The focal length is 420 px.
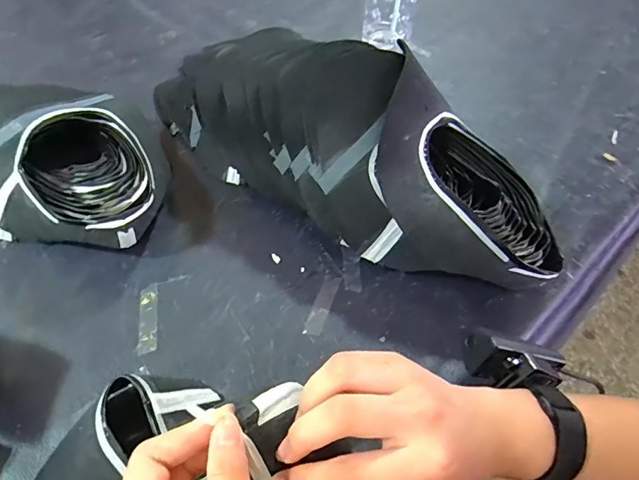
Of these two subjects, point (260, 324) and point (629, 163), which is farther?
point (629, 163)

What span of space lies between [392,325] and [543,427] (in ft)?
0.49

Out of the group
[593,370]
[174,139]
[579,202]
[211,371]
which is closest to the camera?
[211,371]

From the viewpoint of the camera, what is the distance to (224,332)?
38.0 centimetres

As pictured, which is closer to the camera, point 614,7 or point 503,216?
point 503,216

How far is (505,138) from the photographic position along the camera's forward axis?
0.55m

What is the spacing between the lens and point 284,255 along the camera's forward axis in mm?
431

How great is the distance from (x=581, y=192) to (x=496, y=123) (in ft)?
0.47

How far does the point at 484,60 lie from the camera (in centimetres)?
66.3

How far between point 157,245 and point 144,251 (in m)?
0.01

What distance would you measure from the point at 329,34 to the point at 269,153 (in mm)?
425

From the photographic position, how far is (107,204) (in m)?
0.38

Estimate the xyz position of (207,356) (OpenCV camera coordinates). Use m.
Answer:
(-0.097, 0.101, 0.366)

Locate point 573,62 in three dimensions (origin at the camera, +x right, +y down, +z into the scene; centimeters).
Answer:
(39.8, -27.9, 66.3)

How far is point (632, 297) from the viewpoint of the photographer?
51.93 inches

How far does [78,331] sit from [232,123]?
24.1cm

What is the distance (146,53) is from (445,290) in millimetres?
550

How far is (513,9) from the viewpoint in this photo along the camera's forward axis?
0.73m

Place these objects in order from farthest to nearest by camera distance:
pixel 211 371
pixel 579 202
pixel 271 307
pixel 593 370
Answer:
pixel 593 370 → pixel 579 202 → pixel 271 307 → pixel 211 371

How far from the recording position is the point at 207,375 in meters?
0.36

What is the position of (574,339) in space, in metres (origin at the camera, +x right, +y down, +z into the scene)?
(0.741, 0.290, 1.231)

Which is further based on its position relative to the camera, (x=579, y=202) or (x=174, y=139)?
(x=174, y=139)

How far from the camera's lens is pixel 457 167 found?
41.0 cm
